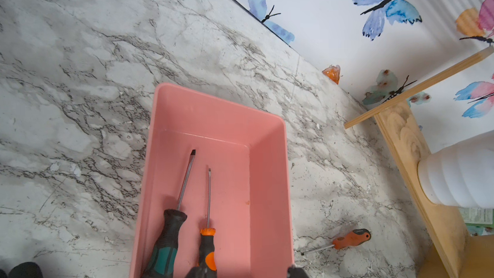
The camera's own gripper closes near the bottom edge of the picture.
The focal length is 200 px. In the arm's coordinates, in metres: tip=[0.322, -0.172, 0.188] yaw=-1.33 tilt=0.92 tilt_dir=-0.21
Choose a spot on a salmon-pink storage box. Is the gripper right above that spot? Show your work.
Salmon-pink storage box: at (269, 197)
Spot straight below the gripper: (179, 254)
Offset right in the picture ≈ 0.102 m
Offset up in the picture ≈ 0.062 m
Picture right, in the arm's axes = (cos(yaw), sin(yaw)) = (cos(-1.33), sin(-1.33)) = (0.238, -0.971)
Picture up, in the arm's axes = (-sin(yaw), cos(yaw)) = (0.971, 0.238)
Move = offset right · picture right + offset up · picture up = 0.102 · (0.238, -0.971) + 0.062 · (0.971, 0.238) = (0.084, -0.084) m
Goal = tip + move = (0.322, -0.172) + (0.084, -0.084) = (0.406, -0.256) m
Length of the move = √(0.084² + (-0.084)²) = 0.119 m
Lined up (within 0.02 m)? 0.119 ≥ 0.02, so no
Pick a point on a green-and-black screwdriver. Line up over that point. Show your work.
Green-and-black screwdriver: at (159, 265)
Spot straight below the gripper: (179, 254)
Offset right in the picture ≈ -0.019 m
Offset up in the picture ≈ -0.008 m
Picture right, in the arm's axes = (cos(yaw), sin(yaw)) = (cos(-1.33), sin(-1.33)) = (0.238, -0.971)
Picture up, in the arm's axes = (-sin(yaw), cos(yaw)) = (0.971, 0.238)
Move = offset right · picture right + offset up · picture up = -0.019 · (0.238, -0.971) + (-0.008) · (0.971, 0.238) = (-0.012, 0.017) m
Goal = tip + move = (0.322, -0.172) + (-0.012, 0.017) = (0.310, -0.155) m
Length of the move = √((-0.012)² + 0.017²) = 0.021 m
Lined up before the move (within 0.02 m)? 0.021 ≥ 0.02, so no
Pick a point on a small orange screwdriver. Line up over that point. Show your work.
Small orange screwdriver: at (350, 238)
Spot straight below the gripper: (179, 254)
Offset right in the picture ≈ 0.298 m
Offset up in the picture ≈ 0.014 m
Picture right, in the arm's axes = (cos(yaw), sin(yaw)) = (cos(-1.33), sin(-1.33)) = (0.238, -0.971)
Picture up, in the arm's axes = (-sin(yaw), cos(yaw)) = (0.971, 0.238)
Move = offset right · picture right + offset up · picture up = 0.298 · (0.238, -0.971) + 0.014 · (0.971, 0.238) = (0.085, -0.286) m
Goal = tip + move = (0.322, -0.172) + (0.085, -0.286) = (0.407, -0.458) m
Length of the move = √(0.085² + (-0.286)²) = 0.298 m
Lined up before the move (within 0.02 m)? 0.298 ≥ 0.02, so no
